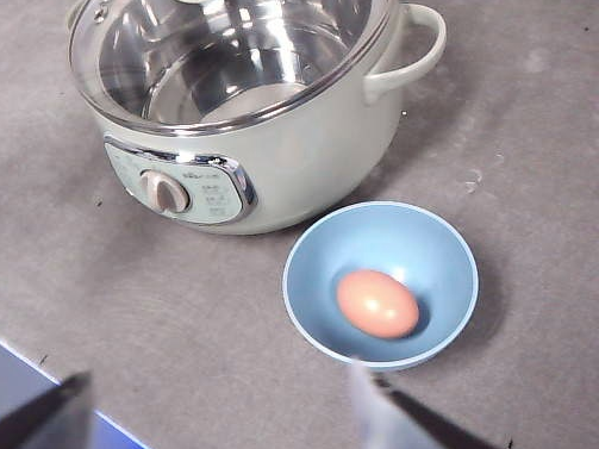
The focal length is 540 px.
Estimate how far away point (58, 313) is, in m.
0.462
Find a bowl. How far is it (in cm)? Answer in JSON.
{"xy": [399, 239], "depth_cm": 38.2}
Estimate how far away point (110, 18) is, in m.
0.425
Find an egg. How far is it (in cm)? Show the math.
Location: (378, 304)
Edge pixels: (339, 285), (416, 323)
Apparent size = √((416 - 339)² + (323 - 285)²) = 86 px
Actual size ≈ 5.7 cm
Distance from the camera = focal length · actual size / apparent size = 540 · 5.7 / 86 = 35.8 cm
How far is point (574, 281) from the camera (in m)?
0.368
